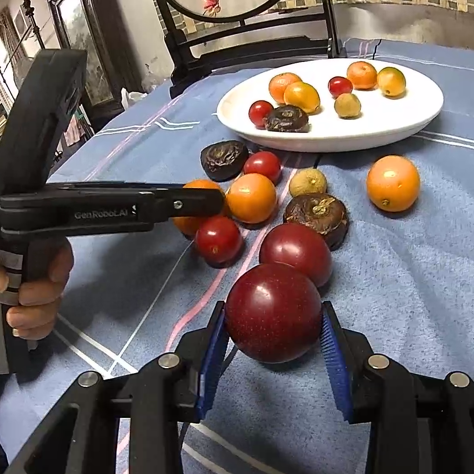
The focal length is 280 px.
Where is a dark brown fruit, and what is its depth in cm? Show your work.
Position in the image: (322, 213)
Edges: (292, 198), (346, 231)
Size in the image = sqrt((346 - 292)**2 + (231 - 198)**2) = 63 px
Real size ~ 4.1 cm
Distance = focal length * real size / size in the image = 280 * 4.1 / 63 = 18.2 cm
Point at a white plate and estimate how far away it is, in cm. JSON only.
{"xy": [347, 137], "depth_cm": 19.6}
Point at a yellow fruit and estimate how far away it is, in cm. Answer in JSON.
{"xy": [392, 82], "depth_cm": 27.4}
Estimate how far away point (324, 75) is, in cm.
35.4
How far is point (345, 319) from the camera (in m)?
0.14
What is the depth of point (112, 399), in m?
0.06
